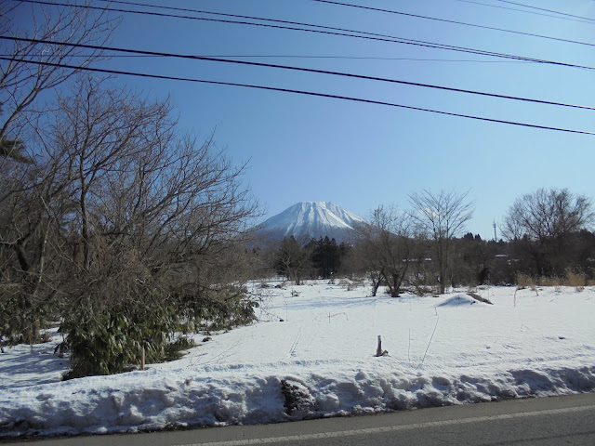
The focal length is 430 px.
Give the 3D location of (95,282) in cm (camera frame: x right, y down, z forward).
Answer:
(-375, 111, 805)

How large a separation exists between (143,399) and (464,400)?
11.9 feet

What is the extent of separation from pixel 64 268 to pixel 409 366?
23.6 feet

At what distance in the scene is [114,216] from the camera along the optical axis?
10547 millimetres

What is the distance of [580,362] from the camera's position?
593 centimetres

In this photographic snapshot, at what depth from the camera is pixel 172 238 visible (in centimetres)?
1130

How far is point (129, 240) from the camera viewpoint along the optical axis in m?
10.5

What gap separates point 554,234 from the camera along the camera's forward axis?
4912cm

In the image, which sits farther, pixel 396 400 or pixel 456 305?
pixel 456 305

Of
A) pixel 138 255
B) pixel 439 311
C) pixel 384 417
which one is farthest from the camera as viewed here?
pixel 439 311

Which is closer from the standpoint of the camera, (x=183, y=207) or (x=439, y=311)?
(x=183, y=207)

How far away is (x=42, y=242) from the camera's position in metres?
11.0

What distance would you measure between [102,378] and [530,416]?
16.5 ft

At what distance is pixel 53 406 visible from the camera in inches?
179

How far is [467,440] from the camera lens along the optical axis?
13.0ft

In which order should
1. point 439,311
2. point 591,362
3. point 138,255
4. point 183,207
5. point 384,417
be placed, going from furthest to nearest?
point 439,311
point 183,207
point 138,255
point 591,362
point 384,417

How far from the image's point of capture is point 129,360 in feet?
26.3

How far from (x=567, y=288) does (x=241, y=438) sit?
1998cm

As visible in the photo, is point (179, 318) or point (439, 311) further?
point (439, 311)

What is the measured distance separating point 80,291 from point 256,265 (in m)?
6.03

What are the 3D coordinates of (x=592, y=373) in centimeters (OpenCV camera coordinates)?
(383, 195, 564)

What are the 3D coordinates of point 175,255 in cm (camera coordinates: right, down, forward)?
(-311, 82, 1105)

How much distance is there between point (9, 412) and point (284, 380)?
286cm
